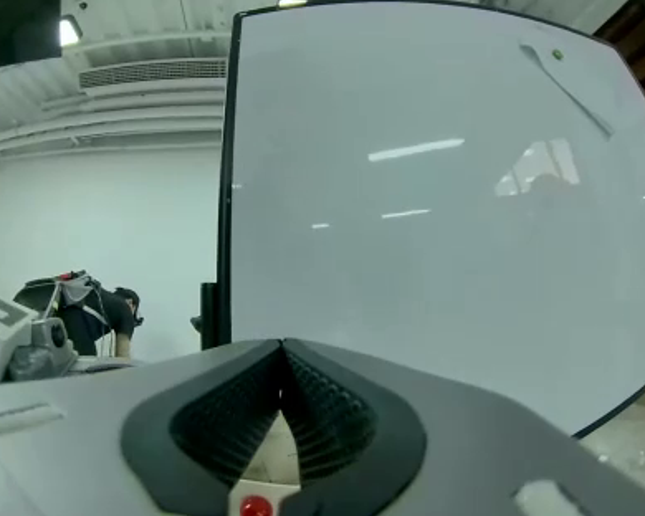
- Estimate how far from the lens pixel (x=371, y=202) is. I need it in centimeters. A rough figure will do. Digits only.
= 33
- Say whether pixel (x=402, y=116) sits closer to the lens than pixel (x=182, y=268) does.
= Yep.
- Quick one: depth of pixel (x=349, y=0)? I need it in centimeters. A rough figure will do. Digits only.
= 37
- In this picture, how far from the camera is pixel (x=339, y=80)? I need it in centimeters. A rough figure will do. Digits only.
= 35
